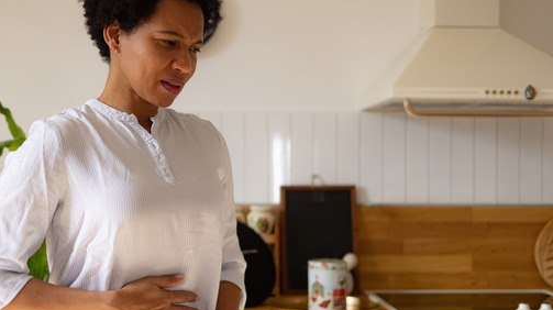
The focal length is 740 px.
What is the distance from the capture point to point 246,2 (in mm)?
2452

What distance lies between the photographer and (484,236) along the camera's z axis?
2.48 metres

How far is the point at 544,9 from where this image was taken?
2.55 m

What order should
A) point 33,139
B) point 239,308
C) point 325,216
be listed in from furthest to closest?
point 325,216 > point 239,308 > point 33,139

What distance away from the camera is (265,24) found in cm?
246

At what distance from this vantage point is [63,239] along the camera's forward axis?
3.26 feet

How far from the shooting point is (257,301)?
2140mm

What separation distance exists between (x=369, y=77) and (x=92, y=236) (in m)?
1.65

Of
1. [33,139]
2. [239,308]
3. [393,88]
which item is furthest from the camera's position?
[393,88]

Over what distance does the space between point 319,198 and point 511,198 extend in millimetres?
664

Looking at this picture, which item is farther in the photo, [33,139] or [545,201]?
[545,201]

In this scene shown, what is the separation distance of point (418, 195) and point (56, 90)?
125 cm

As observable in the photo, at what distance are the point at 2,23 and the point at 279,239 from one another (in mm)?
1148

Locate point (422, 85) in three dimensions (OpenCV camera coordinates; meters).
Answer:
(0.40, -0.19, 2.05)

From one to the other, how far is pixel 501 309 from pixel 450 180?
53cm

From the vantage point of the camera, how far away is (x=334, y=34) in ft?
8.14

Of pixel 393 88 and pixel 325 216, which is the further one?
pixel 325 216

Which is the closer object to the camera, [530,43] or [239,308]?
[239,308]

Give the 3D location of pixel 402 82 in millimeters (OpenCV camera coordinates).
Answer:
(347, -198, 2043)

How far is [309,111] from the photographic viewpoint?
248 centimetres

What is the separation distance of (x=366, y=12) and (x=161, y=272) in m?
1.69

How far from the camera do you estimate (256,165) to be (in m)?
2.45

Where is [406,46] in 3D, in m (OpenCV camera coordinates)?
(0.43, -0.36, 2.49)
